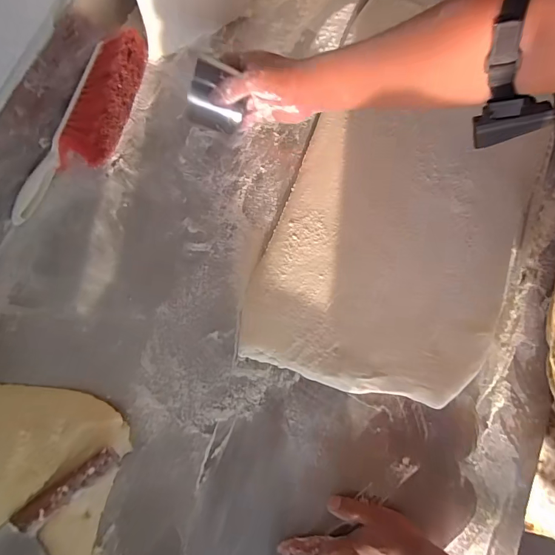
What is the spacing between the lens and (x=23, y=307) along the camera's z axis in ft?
1.654

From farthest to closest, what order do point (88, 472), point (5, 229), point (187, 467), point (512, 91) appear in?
point (5, 229) → point (187, 467) → point (88, 472) → point (512, 91)

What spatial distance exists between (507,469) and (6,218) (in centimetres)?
78.2

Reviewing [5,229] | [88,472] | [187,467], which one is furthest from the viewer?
[5,229]

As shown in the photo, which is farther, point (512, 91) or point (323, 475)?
point (323, 475)

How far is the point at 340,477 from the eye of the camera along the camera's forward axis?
442 mm

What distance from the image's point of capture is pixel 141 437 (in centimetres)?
46.3

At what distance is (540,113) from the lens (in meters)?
0.343

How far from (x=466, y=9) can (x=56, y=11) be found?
0.519m

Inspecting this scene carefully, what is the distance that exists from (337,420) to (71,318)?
396mm

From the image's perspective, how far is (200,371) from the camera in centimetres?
47.5

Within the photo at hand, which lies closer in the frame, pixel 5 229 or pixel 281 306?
pixel 281 306

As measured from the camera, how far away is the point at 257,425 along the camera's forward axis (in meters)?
0.457

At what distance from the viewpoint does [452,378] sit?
0.453m

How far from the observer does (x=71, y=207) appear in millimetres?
528

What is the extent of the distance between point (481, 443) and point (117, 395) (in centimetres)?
48.6

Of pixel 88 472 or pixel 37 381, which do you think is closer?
pixel 88 472

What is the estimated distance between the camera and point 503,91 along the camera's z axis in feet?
1.112

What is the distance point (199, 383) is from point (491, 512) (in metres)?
0.408

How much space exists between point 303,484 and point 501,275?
0.388 metres

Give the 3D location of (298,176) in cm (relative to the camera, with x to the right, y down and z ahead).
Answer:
(3.0, -14.8, 51.1)

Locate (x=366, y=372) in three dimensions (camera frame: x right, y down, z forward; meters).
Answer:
(0.115, 0.122, 0.448)

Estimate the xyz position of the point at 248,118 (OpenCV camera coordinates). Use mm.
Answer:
(-43, -234, 515)
